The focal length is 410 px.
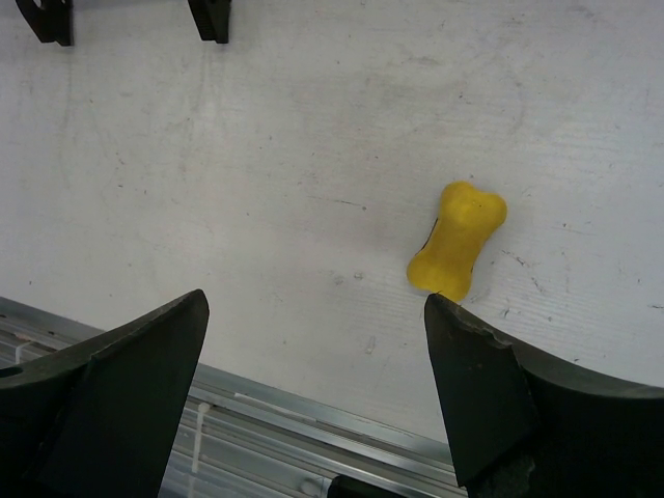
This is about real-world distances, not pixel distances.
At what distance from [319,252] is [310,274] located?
1.8 centimetres

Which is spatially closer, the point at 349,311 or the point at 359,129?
the point at 359,129

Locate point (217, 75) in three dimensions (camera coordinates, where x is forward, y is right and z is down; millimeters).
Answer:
(300, -85, -134)

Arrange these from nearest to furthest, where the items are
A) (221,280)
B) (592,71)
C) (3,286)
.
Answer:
(592,71) → (221,280) → (3,286)

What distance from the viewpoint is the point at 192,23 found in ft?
0.982

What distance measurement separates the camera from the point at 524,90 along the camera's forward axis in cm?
24.3

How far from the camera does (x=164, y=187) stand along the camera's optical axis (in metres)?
0.330

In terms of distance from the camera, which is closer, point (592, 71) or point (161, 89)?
point (592, 71)

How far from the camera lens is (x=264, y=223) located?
12.13 inches

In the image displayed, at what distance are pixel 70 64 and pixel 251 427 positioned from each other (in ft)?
1.127

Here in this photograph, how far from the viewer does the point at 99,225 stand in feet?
1.171

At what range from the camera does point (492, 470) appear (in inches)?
3.44

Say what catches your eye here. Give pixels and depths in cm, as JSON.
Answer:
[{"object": "eraser", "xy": [458, 236], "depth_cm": 24.9}]

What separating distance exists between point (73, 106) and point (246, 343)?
0.251m

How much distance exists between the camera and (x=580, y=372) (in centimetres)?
7.8

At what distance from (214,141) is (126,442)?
0.839 ft

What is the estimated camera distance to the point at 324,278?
0.986 ft

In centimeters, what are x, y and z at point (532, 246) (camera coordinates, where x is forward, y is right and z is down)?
(25.5, 12.6, -0.6)
